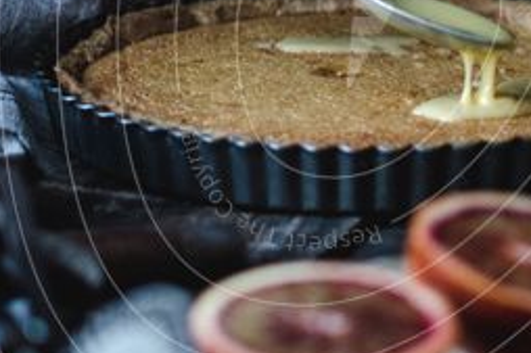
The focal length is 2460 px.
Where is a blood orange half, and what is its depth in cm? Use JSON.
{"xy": [322, 328], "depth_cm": 72.9}
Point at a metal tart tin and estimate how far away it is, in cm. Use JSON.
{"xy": [325, 163], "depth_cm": 88.0}
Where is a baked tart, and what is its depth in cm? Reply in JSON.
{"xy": [345, 97], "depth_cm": 100.2}
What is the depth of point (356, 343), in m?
0.722
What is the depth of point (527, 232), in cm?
77.2
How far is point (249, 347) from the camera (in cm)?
72.2
